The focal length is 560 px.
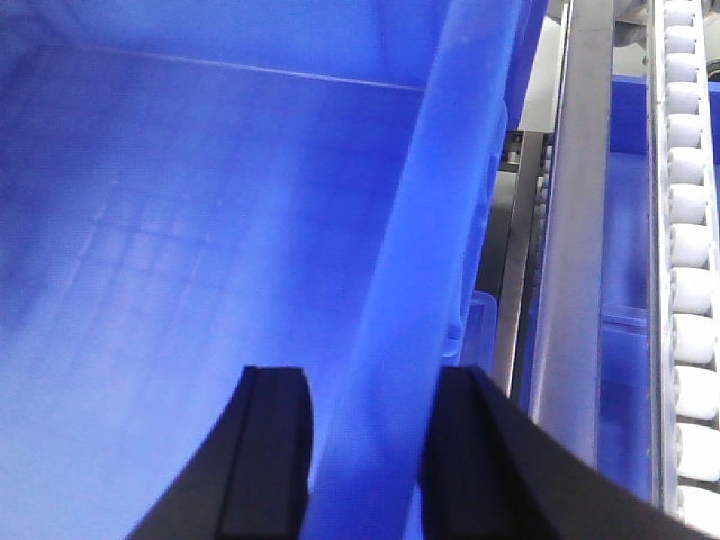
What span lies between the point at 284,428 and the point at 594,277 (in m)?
0.278

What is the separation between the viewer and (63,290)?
0.294 m

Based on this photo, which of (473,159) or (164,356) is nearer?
(473,159)

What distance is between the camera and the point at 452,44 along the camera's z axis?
0.548ft

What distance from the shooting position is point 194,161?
31.6 cm

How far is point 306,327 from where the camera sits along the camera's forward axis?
0.890 ft

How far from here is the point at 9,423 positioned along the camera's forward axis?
267 millimetres

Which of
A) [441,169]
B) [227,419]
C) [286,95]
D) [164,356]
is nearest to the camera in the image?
[227,419]

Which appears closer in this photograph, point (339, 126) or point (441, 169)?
point (441, 169)

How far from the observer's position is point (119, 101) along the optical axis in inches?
13.33

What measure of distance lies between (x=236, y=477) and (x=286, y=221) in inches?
8.87

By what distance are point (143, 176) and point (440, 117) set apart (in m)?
0.219

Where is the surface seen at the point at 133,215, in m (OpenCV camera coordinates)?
(-0.124, -0.020, 0.306)

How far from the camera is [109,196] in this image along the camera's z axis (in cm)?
31.4

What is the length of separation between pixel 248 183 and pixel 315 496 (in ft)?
0.774

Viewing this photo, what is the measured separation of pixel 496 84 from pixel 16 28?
321mm

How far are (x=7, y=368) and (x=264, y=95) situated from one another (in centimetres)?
19.8

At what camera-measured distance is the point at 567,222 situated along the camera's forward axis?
13.17 inches

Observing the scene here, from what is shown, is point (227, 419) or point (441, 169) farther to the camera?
point (441, 169)

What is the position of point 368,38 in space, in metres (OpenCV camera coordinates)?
(0.005, -0.111, 0.291)

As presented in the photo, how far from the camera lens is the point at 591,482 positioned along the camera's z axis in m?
0.074

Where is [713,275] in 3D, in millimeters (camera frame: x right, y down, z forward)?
(226, 15, 359)

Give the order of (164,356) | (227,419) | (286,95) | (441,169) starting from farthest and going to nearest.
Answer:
(286,95) → (164,356) → (441,169) → (227,419)
